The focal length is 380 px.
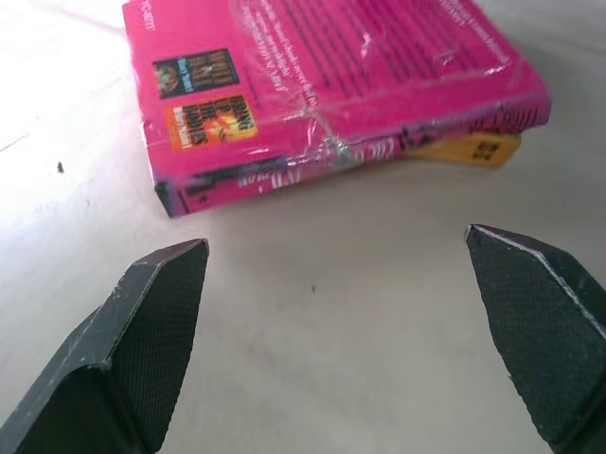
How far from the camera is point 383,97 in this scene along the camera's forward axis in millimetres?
149

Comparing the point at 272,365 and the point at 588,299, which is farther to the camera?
the point at 272,365

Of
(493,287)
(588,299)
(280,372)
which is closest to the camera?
(588,299)

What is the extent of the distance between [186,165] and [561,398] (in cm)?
12.2

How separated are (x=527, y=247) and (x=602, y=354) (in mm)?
25

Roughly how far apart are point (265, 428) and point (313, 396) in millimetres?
19

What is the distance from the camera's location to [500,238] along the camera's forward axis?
0.282 ft

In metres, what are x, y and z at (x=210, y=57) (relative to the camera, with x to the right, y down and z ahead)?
(-0.040, -0.074, 0.161)

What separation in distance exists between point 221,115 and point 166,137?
22 millimetres

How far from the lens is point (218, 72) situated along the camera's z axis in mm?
156

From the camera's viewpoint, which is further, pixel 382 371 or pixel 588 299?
pixel 382 371

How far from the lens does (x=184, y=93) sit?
0.150 meters

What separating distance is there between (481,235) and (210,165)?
3.55 inches

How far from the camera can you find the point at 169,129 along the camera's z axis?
141 mm

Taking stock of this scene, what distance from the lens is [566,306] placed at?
65 mm

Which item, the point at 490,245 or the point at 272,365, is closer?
the point at 490,245

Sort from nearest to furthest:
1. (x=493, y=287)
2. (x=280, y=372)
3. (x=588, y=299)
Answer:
(x=588, y=299) → (x=493, y=287) → (x=280, y=372)

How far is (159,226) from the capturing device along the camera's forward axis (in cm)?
15.9

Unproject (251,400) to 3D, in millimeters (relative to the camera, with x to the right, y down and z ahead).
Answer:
(-18, 59, 126)

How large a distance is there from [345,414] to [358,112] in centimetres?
11.1

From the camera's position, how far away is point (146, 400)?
0.065 metres

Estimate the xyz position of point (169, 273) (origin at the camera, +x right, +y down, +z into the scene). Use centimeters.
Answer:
(-2.7, 0.9, 7.5)

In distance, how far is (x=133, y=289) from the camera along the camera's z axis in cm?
6.7
